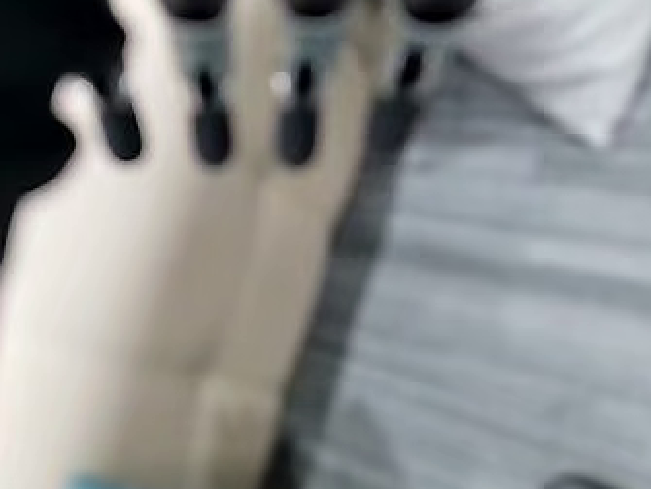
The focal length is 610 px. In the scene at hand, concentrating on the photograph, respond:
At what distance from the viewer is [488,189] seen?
72.3 cm

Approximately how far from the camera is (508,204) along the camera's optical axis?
0.708m

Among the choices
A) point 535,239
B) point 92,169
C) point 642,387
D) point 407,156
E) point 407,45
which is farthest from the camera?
point 407,156

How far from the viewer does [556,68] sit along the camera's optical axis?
2.098 ft

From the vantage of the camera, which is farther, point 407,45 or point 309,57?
point 309,57

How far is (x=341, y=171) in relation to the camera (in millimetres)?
721

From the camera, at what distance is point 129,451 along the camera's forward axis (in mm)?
471

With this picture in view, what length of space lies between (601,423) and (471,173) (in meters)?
0.299

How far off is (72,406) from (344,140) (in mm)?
422

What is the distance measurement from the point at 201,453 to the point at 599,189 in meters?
0.483

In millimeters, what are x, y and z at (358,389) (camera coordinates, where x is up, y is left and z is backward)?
(-169, -38, -718)

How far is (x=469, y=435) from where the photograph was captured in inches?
25.66

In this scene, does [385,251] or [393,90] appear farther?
[385,251]

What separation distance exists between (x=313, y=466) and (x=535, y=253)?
0.346m

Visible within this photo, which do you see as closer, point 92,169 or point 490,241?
point 92,169

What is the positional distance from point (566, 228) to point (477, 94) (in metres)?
0.202

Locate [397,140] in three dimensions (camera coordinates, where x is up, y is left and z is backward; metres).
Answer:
(0.025, -0.017, -0.152)

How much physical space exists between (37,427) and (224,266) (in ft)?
0.678

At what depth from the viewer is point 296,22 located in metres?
0.130

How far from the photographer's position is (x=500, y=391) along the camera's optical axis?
0.652m

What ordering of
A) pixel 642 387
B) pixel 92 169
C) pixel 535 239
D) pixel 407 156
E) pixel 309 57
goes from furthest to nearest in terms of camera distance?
pixel 407 156
pixel 535 239
pixel 642 387
pixel 92 169
pixel 309 57

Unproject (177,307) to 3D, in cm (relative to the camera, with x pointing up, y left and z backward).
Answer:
(-5.3, 12.5, -50.5)

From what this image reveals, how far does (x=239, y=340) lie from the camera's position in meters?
0.582
